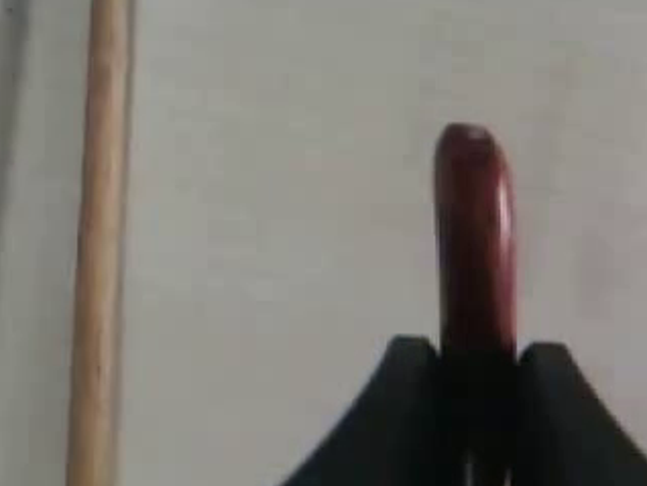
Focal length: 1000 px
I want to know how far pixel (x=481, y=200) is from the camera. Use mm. 106 millimetres
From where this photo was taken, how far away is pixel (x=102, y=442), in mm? 179 millimetres
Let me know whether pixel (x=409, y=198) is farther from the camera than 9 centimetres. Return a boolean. True
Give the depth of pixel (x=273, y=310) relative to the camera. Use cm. 18.1 centimetres
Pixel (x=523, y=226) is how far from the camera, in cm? 18.7 centimetres
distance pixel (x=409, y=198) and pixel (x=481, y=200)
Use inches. 3.0 inches
